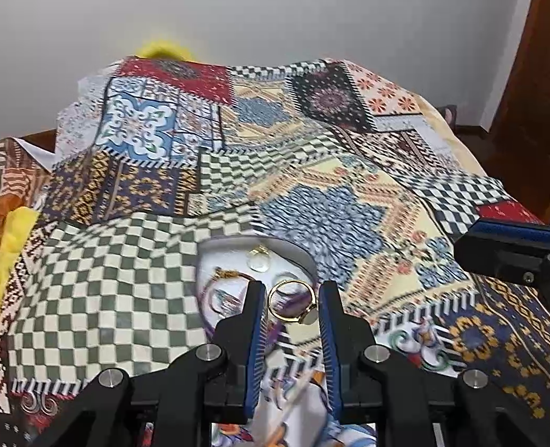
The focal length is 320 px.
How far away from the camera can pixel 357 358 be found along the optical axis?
8.2 cm

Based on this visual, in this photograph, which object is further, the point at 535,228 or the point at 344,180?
the point at 344,180

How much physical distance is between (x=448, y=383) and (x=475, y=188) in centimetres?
39.4

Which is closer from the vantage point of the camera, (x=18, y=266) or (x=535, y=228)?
(x=535, y=228)

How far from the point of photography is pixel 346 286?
271 millimetres

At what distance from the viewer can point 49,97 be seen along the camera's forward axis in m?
1.105

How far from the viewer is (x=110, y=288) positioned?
24.9 centimetres

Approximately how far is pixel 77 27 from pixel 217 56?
64.1 cm

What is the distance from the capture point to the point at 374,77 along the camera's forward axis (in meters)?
0.713

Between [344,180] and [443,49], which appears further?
[443,49]

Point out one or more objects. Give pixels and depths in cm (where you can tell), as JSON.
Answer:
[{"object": "purple heart-shaped jewelry tin", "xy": [236, 255], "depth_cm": 27.3}, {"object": "gold ring", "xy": [290, 302]}]

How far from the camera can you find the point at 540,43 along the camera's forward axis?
4.023ft

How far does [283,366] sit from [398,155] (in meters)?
0.382

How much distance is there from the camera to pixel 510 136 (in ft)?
5.430

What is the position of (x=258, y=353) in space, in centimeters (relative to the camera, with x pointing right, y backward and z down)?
(-0.5, -8.8, 3.7)

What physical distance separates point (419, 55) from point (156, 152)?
161.1 centimetres

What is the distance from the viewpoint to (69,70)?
3.495 feet

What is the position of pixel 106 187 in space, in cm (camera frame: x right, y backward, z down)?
(-22.0, -37.9, -4.5)
